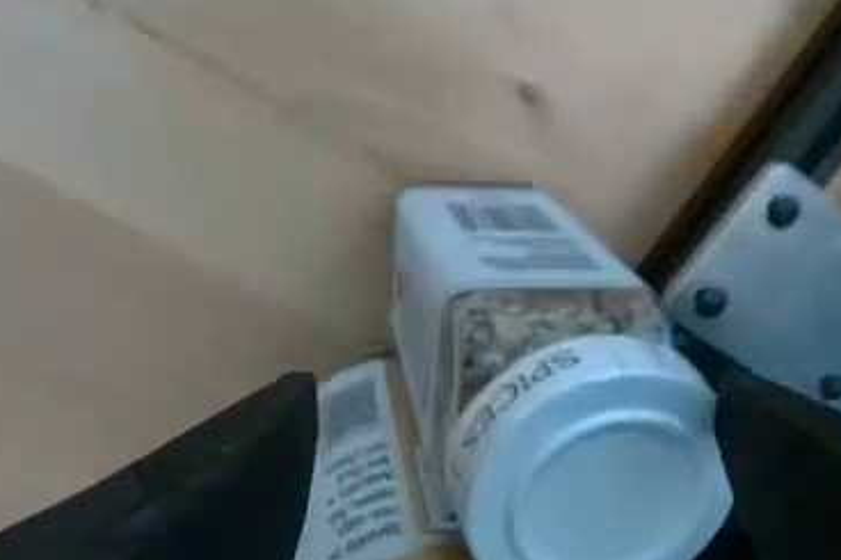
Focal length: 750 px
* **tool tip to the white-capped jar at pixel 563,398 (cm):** 0.7
